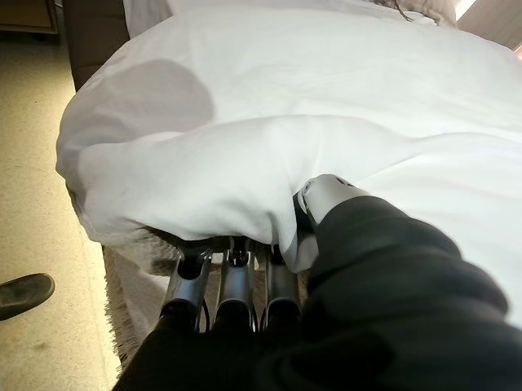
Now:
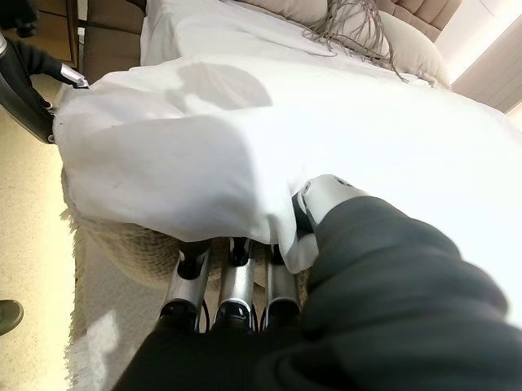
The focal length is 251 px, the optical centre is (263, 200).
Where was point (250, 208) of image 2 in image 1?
moved
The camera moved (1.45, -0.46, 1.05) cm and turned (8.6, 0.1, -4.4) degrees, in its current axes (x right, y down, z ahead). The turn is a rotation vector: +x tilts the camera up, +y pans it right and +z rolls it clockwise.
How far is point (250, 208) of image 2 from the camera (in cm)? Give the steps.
Same point in image 1: it moved, so can't triangulate
Depth by eye ≈ 8.6 cm
